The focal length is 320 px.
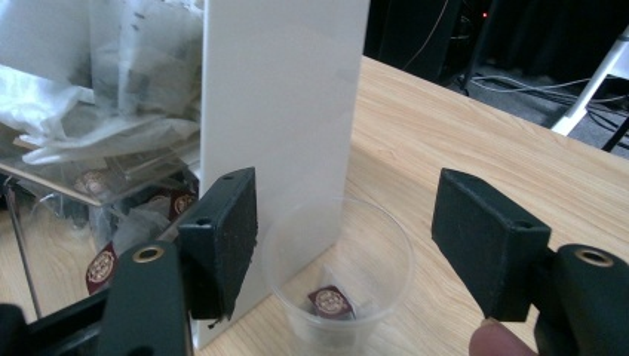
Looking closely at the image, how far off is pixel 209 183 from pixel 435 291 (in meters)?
0.185

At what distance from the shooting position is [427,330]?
214 millimetres

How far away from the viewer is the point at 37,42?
0.084 metres

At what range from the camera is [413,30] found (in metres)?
1.504

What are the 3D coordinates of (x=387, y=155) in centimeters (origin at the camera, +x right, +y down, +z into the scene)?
(8.2, -2.6, 35.3)

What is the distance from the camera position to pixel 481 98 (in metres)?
1.724

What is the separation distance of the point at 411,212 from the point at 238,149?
20.2 cm

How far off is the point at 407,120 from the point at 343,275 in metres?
0.239

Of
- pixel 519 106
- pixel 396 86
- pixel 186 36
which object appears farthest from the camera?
pixel 519 106

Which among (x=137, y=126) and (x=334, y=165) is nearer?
(x=137, y=126)

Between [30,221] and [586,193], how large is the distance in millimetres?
514

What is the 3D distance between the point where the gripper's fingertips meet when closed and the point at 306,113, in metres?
0.059

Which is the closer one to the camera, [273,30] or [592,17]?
[273,30]

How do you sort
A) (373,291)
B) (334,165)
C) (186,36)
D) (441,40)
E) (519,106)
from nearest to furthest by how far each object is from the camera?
(186,36)
(334,165)
(373,291)
(441,40)
(519,106)

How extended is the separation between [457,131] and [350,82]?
273 millimetres

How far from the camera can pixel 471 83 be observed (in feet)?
6.015

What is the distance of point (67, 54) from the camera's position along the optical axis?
91 mm

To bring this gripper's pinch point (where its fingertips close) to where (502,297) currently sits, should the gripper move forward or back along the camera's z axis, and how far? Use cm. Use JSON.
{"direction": "back", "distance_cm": 4.0}

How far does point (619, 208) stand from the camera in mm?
303

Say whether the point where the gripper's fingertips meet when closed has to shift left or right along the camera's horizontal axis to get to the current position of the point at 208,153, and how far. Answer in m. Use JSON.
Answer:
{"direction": "left", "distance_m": 0.050}

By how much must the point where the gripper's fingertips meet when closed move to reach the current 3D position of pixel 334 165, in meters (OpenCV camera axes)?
(0.004, -0.016, 0.086)

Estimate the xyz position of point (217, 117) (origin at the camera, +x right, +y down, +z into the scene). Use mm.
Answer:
(-36, -23, 120)

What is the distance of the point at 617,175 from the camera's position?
13.29 inches

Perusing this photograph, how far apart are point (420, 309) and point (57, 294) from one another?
0.842 ft

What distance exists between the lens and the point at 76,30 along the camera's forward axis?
9.0cm

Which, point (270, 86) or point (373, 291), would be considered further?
point (373, 291)

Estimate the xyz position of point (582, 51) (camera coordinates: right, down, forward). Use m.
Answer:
(1.377, -0.653, 1.635)
